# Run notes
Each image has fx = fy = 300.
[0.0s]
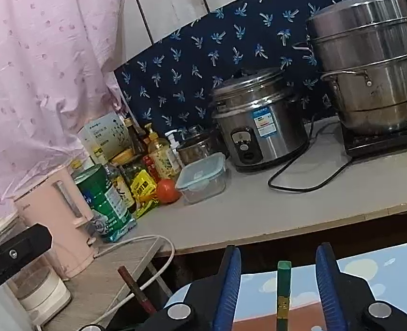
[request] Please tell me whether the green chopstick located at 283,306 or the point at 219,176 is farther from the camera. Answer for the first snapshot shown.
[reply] the point at 219,176
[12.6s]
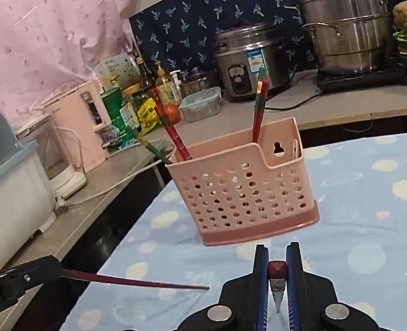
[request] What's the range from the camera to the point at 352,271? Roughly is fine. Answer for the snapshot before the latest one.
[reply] ~391 millimetres
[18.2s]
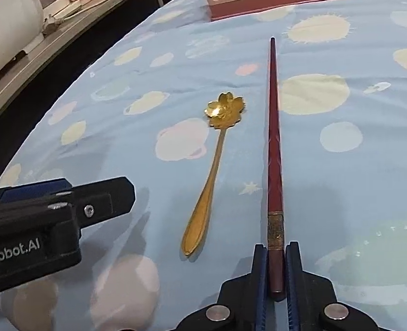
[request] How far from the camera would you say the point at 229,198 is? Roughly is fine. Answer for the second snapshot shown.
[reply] ~415 millimetres
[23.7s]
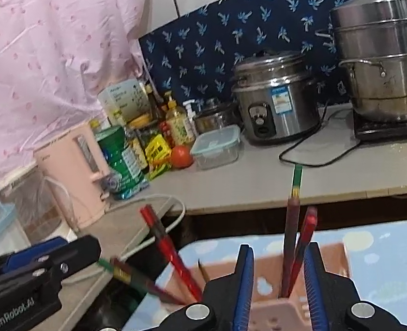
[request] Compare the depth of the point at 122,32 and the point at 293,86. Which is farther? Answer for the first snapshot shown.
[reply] the point at 122,32
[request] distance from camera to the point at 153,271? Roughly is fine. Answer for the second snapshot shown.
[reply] ~454 millimetres
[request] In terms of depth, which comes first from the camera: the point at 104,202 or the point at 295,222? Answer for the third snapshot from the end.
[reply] the point at 295,222
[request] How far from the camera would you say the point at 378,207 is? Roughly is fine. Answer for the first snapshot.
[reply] ~455 millimetres
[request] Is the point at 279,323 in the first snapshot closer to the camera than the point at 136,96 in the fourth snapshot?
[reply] yes
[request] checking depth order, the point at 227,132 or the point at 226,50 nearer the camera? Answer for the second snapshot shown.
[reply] the point at 227,132
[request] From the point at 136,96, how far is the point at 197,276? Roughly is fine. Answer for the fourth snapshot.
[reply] ~1061 millimetres
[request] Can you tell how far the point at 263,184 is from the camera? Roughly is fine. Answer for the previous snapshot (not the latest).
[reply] ~155 millimetres
